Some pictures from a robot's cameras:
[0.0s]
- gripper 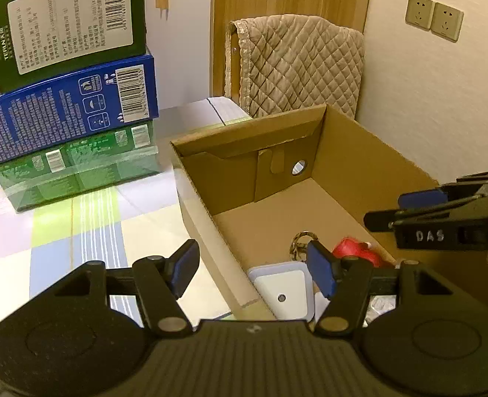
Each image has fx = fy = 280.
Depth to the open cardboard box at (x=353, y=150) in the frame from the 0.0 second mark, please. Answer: 32.5 centimetres
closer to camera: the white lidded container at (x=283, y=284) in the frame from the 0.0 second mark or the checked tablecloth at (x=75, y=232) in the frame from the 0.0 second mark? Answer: the white lidded container
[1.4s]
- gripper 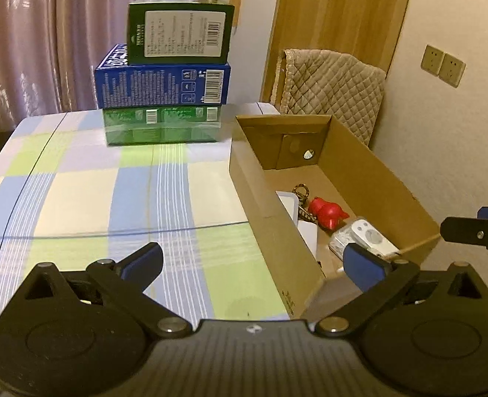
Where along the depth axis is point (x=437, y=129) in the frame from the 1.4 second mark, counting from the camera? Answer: 72.5 centimetres
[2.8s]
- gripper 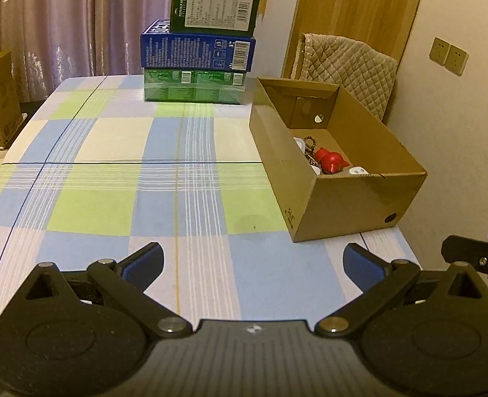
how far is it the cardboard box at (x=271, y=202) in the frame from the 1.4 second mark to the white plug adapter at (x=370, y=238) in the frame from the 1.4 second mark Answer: 18.3 centimetres
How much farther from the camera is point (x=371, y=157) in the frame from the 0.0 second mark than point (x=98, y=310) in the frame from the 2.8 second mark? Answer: 24.0 centimetres
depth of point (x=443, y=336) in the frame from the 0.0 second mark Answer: 4.7 centimetres
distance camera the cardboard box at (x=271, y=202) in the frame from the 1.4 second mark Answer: 34.8 centimetres
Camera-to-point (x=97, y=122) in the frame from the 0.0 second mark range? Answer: 31.5 centimetres
